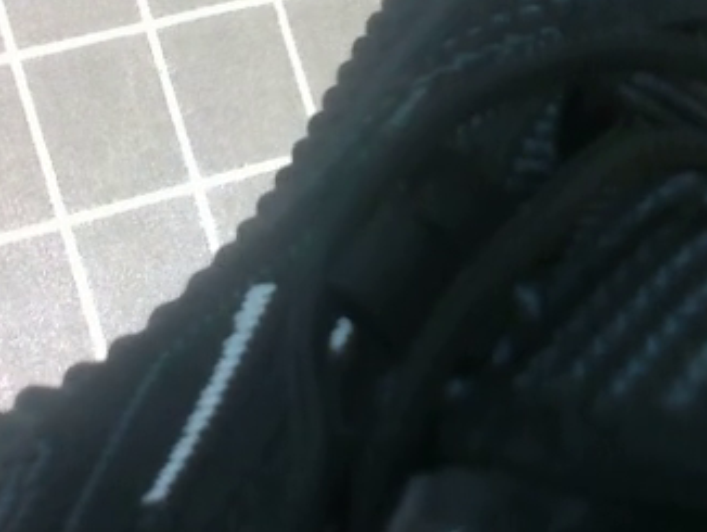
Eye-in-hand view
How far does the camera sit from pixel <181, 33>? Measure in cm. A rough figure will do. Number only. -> 37
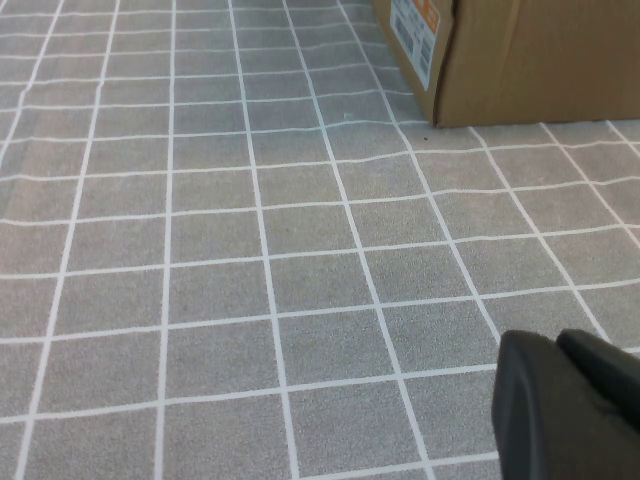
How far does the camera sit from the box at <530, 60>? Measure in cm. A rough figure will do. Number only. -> 37
